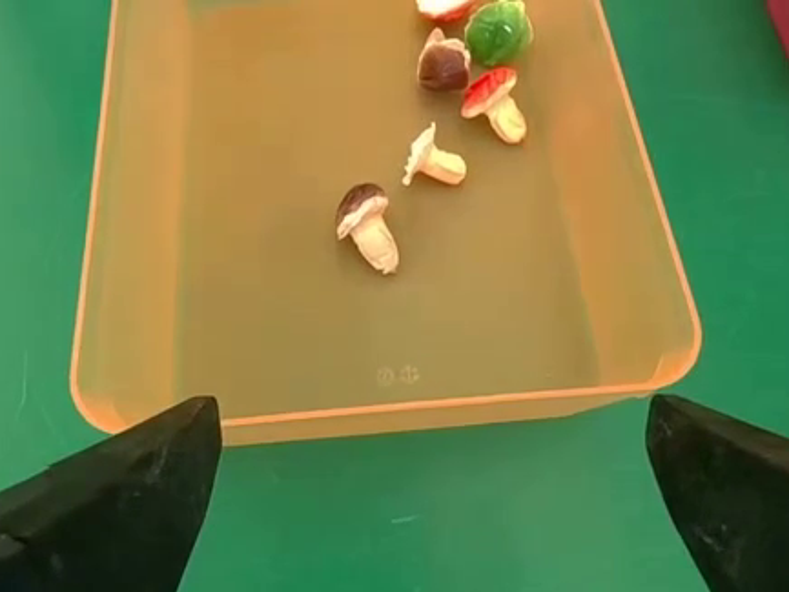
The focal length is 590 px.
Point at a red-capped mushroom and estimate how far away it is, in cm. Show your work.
Pixel: (489, 99)
Endpoints: (493, 68), (493, 130)
Apparent span = 130 − 68 = 62 px
True span ≈ 2.8 cm
Distance = focal length × true span / apparent span = 590 × 2.8 / 62 = 26.6 cm
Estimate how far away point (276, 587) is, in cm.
21.1
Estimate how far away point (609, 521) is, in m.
0.21
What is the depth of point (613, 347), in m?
0.22
